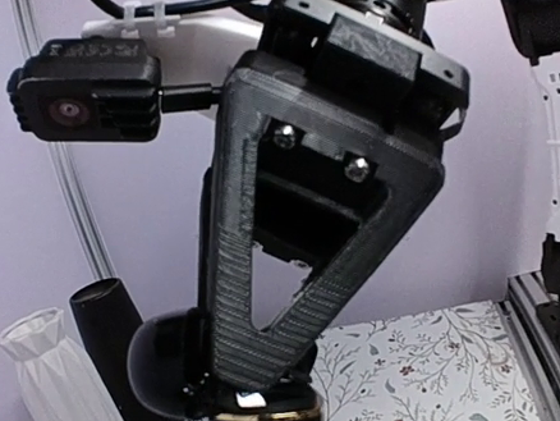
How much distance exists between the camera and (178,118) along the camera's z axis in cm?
70.8

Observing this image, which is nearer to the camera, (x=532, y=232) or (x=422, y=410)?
(x=422, y=410)

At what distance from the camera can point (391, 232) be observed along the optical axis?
0.110 metres

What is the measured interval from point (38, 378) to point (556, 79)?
21.92 inches

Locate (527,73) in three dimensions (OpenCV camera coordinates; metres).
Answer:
(0.377, -0.211, 0.573)

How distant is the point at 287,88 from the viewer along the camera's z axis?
11.2 centimetres

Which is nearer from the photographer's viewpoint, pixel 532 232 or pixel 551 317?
pixel 551 317

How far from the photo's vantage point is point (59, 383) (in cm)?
32.3

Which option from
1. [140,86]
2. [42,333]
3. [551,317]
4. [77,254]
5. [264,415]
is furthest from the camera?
[77,254]

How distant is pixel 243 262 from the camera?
10.1 centimetres

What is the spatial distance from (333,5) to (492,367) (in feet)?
1.618

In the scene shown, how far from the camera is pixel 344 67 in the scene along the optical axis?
0.372ft

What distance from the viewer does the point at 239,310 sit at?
0.320 ft

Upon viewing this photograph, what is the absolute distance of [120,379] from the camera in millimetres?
477

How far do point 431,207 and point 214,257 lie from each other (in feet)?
2.024

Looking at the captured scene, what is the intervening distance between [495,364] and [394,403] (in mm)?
136

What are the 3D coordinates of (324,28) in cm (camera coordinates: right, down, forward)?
(1.2, -5.0, 11.3)

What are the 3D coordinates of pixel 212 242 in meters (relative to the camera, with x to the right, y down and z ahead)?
(-0.016, 0.008, 0.103)

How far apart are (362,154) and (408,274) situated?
63.2cm

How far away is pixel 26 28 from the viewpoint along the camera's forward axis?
27.80 inches

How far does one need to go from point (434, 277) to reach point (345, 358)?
0.712 feet

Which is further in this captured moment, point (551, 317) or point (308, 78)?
point (551, 317)

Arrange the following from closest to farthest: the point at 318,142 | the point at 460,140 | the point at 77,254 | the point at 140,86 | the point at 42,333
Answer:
the point at 318,142, the point at 140,86, the point at 42,333, the point at 460,140, the point at 77,254
